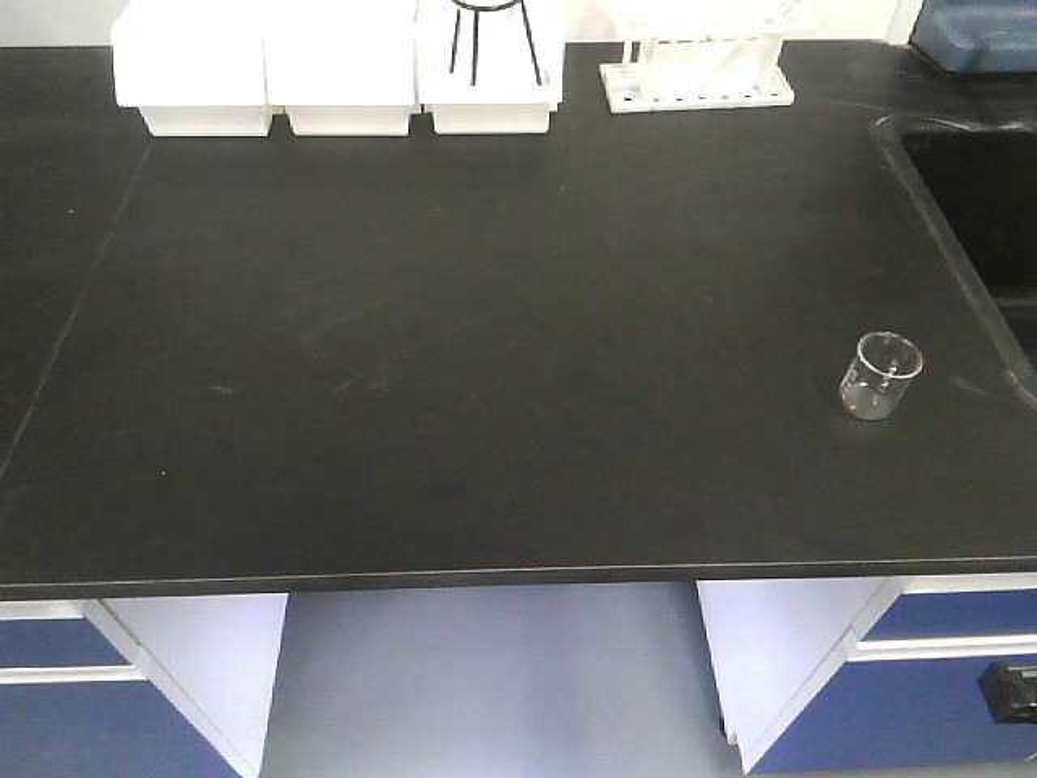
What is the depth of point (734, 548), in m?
0.58
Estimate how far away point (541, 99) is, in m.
0.86
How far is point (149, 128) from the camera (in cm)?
89.6
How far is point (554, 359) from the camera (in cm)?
69.5
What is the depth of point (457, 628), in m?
1.33
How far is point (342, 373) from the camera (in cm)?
67.8
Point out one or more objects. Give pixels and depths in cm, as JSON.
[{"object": "clear glass beaker", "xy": [872, 386], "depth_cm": 66.0}, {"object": "blue plastic drying rack", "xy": [969, 36], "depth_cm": 96.3}, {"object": "white test tube rack", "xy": [678, 54], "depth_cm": 93.1}]
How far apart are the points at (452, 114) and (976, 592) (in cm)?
69.6
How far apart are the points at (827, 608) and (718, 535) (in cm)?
31.7
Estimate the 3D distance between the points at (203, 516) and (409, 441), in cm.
16.3
